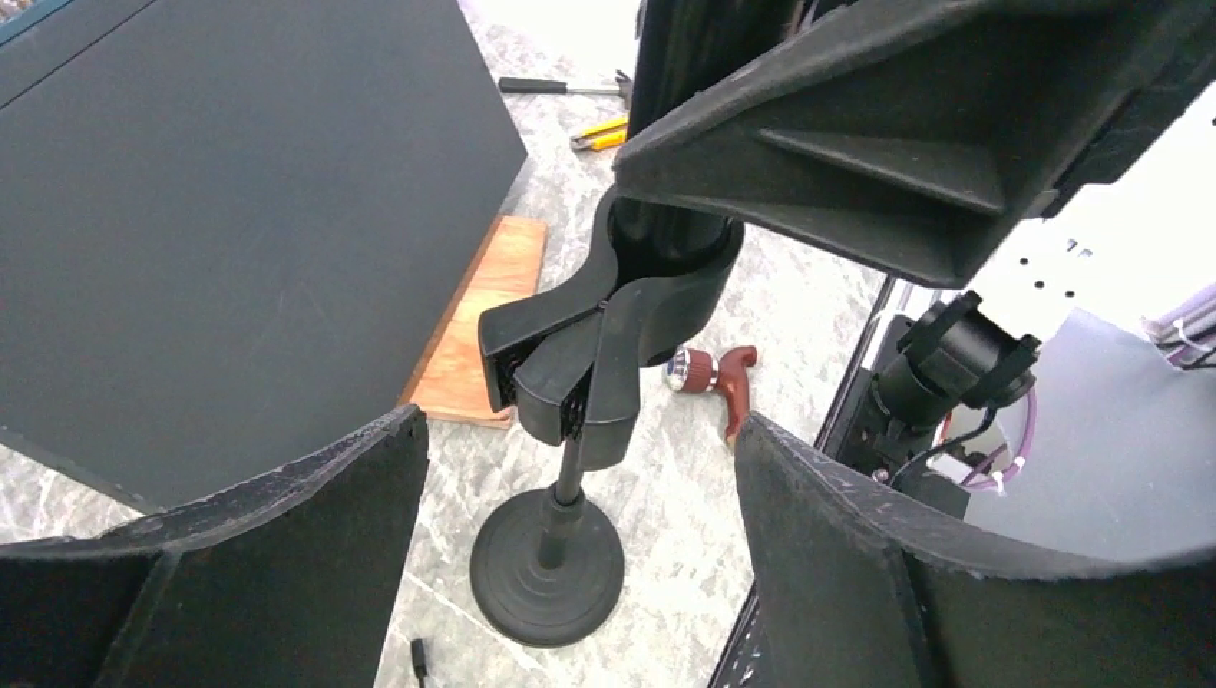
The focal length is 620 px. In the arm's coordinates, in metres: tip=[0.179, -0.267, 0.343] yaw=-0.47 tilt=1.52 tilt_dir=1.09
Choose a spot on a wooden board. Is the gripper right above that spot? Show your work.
Wooden board: pixel (445, 387)
Where the gripper would land: (574, 446)
Error right in the picture ≈ -0.080 m
Error up in the picture ≈ 0.193 m
Picture right, in the arm's axes = (cos(yaw), sin(yaw)) = (cos(-0.47), sin(-0.47)) = (0.892, -0.453)
Picture up, in the arm's axes = (-sin(yaw), cos(yaw)) = (0.453, 0.892)
Move = error right · picture right + error up · picture up = -0.080 · (0.892, -0.453) + 0.193 · (0.453, 0.892) = (0.016, 0.208) m
Target = tip + move = (0.179, -0.267) + (0.016, 0.208) = (0.195, -0.059) m
Distance to move = √(0.016² + 0.208²) = 0.209 m
Lined up (within 0.02 m)? 0.209 ≥ 0.02, so no
